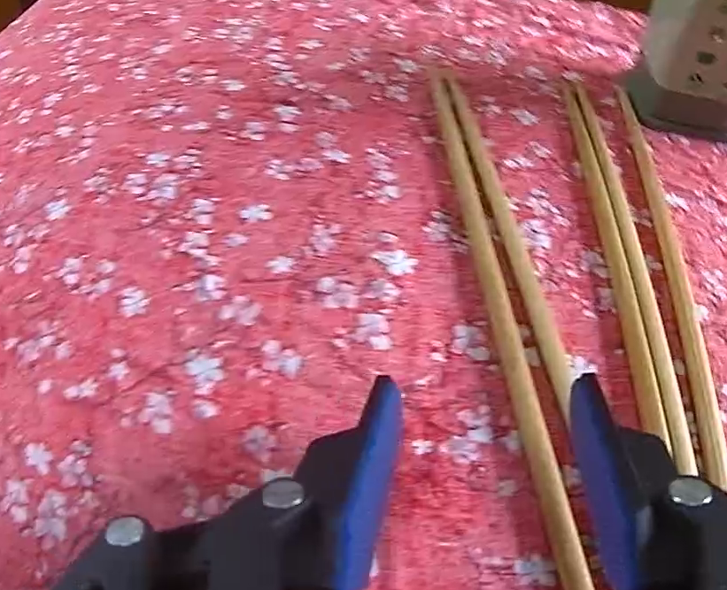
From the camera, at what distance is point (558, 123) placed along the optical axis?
23.7 cm

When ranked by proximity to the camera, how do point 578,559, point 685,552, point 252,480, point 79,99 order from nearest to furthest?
point 685,552 → point 578,559 → point 252,480 → point 79,99

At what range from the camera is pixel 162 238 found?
193 mm

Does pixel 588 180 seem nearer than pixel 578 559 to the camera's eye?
No

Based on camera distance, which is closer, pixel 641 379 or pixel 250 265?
pixel 641 379

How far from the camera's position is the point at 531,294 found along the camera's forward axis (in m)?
0.17

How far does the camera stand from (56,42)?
0.30 meters

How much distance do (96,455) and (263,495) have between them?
3.62 inches

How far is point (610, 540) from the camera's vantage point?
0.07m

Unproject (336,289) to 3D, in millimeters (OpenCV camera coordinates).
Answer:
(-9, -2, 178)

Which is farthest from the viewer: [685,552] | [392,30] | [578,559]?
[392,30]

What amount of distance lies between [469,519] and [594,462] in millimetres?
55

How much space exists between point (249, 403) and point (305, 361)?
2.1 centimetres

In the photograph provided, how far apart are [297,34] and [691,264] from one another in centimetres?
23.8

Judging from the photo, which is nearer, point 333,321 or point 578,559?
point 578,559

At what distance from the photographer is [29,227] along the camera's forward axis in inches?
7.78

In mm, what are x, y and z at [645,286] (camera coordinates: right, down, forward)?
(96, -2, 169)

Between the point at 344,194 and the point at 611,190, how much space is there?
0.11 meters

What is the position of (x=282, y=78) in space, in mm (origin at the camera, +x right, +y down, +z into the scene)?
(-45, -106, 256)

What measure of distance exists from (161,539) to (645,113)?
26.9cm

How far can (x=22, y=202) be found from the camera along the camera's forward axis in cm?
20.7

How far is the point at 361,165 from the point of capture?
215 millimetres

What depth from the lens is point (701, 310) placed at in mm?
168
